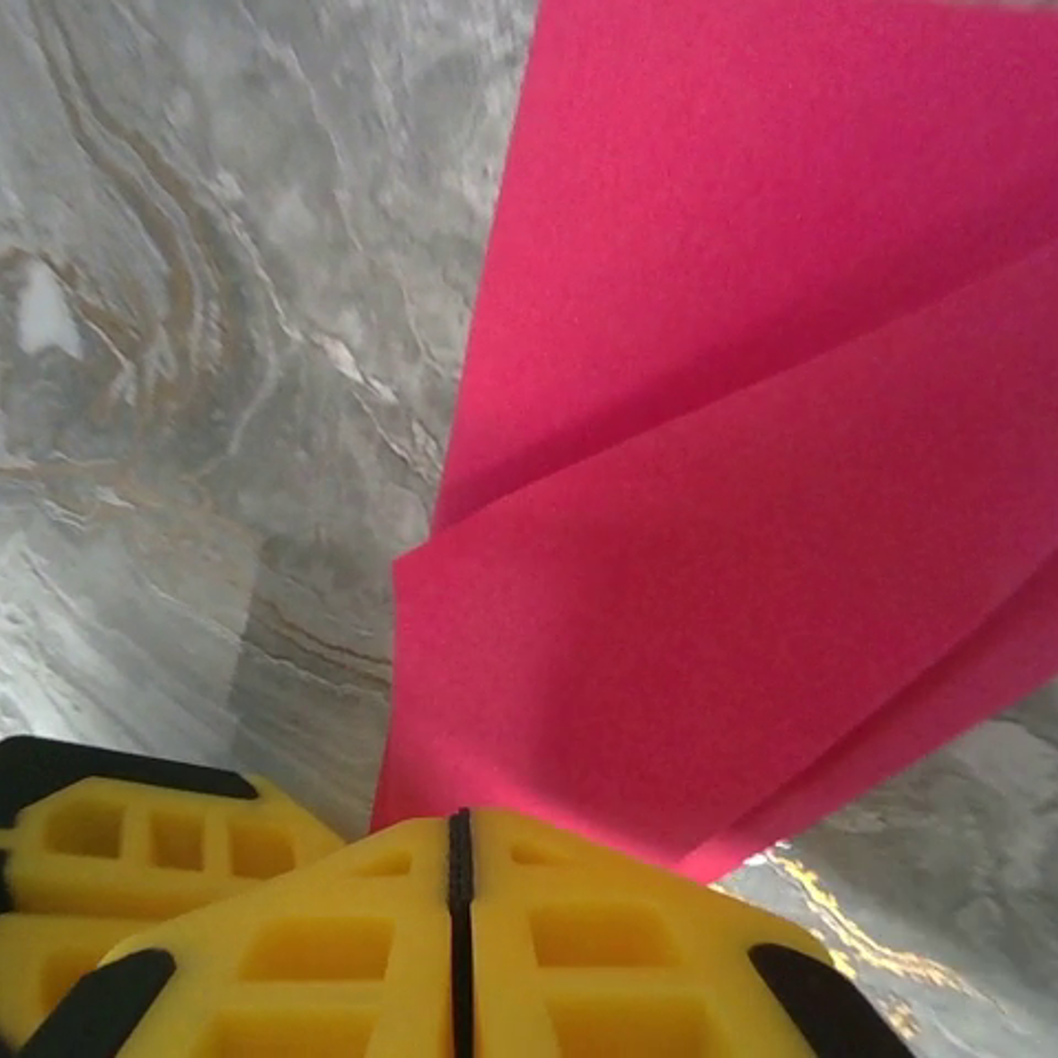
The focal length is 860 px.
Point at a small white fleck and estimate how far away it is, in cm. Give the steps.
Pixel: (45, 320)
Endpoints: (49, 270), (49, 347)
Size in pixels = 347 - 270 = 77 px
Physical size ~ 1.4 cm
Distance from the camera = focal length * physical size / size in pixels = 860 * 1.4 / 77 = 15.6 cm
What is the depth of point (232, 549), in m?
0.14
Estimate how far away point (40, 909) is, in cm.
10.6
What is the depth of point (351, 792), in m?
0.14
